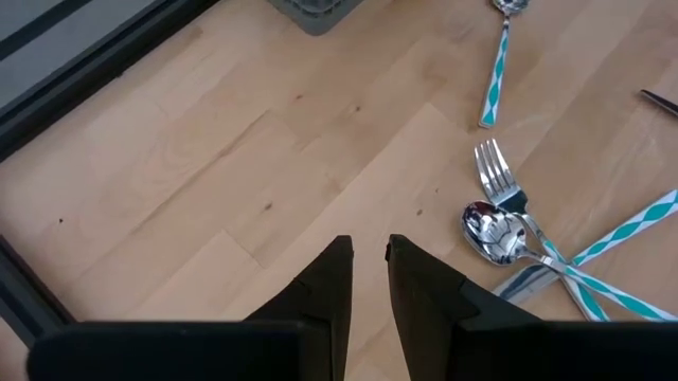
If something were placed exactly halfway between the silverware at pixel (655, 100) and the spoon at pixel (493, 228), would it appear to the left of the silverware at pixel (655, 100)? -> Yes.
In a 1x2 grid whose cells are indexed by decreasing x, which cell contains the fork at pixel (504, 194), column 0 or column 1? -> Column 0.
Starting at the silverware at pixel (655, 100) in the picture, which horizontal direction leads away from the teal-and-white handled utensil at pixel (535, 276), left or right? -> Right.
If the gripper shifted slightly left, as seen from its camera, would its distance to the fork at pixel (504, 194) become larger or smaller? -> Larger.
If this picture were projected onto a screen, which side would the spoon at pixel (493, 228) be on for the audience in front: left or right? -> Right.
